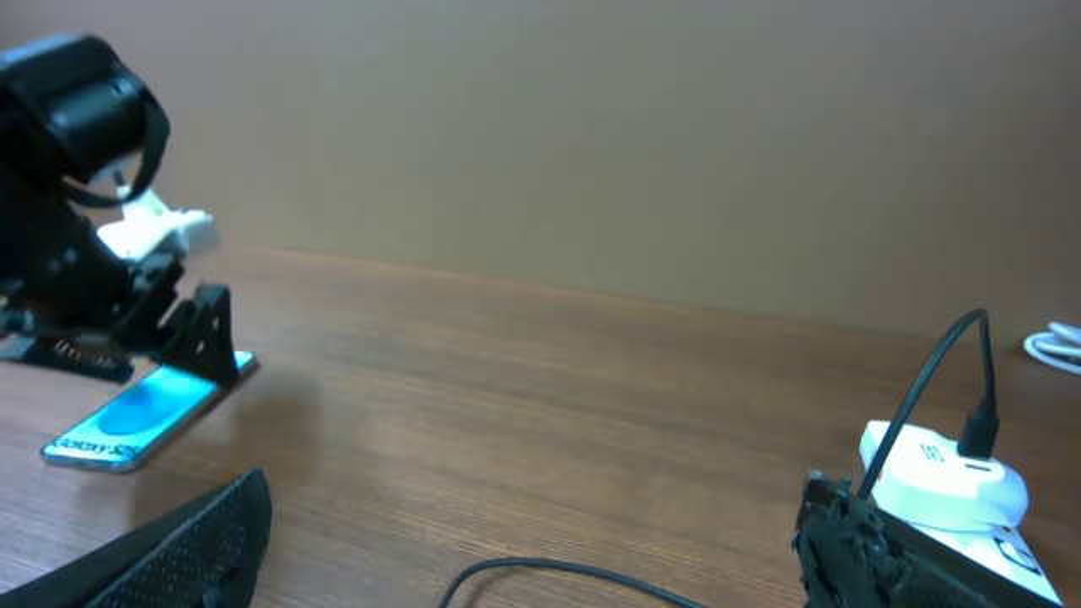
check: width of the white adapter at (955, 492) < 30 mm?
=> no
